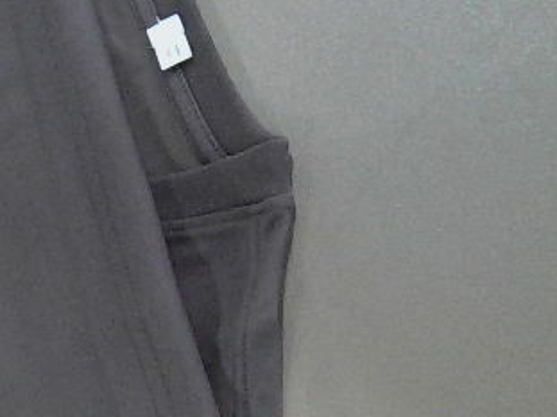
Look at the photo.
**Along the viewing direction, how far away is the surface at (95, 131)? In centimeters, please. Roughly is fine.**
30 centimeters

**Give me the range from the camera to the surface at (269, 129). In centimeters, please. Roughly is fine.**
28 centimeters

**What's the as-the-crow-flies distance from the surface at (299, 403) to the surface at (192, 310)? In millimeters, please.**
47 millimeters

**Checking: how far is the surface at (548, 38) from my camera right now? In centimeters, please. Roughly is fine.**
27 centimeters

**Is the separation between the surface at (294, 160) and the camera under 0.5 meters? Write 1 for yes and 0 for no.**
1

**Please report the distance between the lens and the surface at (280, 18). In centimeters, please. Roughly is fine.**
29 centimeters

